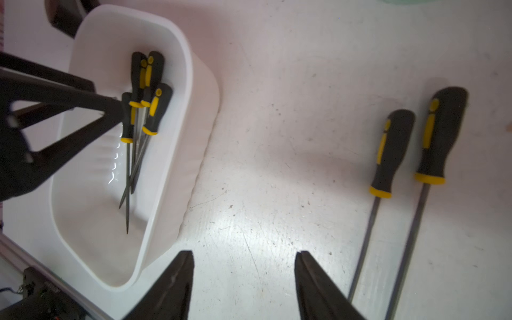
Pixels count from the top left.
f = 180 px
Prompt: Sideways adjustment for the black-and-yellow handle located at 399,124? Roughly is fine. Reply in plain English.
Response: 0.11 meters to the right, approximately.

Prompt: How far should the end effector advance along its axis to be level with the black-and-yellow handle located at 399,124? Roughly is fine. Reply in plain English.
Response: Looks like 0.07 meters.

Prompt: how much the gripper must go left-right, up-down and front-back for touching the white storage box located at 118,30? Roughly is fine. Reply in plain English.
Response: That's 0.15 meters to the left, 0.12 meters up and 0.17 meters forward.

